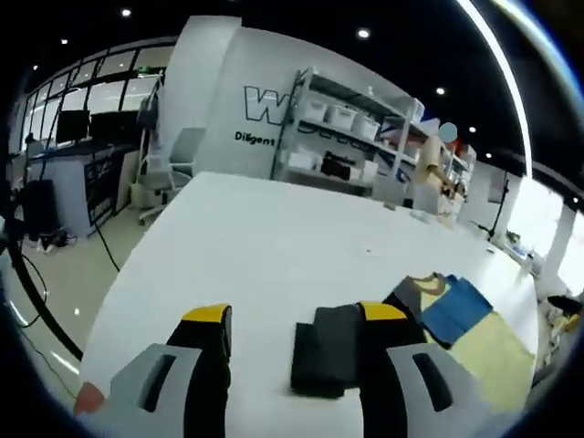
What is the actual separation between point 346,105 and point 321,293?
2719mm

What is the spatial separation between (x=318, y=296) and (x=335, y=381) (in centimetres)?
15.2

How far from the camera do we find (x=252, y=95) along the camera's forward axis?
2.069 m

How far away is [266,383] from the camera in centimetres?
13.9

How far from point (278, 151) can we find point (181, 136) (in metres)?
1.262

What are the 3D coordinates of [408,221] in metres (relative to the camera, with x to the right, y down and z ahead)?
(0.662, 0.015, 1.006)

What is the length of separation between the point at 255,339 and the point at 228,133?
245.7 cm

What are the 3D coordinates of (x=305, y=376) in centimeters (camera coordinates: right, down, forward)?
(1.0, 16.1, 15.0)

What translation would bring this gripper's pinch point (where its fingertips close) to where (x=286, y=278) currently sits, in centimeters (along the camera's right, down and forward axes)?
(-1.4, 5.1, 19.2)

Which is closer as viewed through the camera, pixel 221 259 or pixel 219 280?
pixel 219 280

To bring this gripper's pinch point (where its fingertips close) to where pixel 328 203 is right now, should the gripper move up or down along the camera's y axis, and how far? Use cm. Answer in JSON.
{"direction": "up", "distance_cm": 12.0}

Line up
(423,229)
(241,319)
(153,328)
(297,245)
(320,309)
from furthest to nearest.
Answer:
(423,229) → (297,245) → (320,309) → (241,319) → (153,328)

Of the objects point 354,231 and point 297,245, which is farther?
point 354,231

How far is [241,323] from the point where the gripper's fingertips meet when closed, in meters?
0.131

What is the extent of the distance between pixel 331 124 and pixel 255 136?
98.5cm

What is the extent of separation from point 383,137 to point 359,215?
2592 mm

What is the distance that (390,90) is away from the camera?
250.6cm

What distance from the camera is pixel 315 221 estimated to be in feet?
2.046

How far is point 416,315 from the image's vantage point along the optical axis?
0.855 feet

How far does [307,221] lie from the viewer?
606 mm

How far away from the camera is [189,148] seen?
5.378ft

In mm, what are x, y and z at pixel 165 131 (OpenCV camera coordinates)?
(-1475, -983, 1670)

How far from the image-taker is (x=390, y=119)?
2.364 m

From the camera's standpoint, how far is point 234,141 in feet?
7.331

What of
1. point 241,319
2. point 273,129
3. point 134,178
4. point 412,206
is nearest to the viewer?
point 241,319

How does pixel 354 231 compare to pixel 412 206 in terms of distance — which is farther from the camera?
pixel 412 206

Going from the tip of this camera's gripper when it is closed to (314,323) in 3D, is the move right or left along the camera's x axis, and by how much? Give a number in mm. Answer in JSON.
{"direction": "right", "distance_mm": 27}
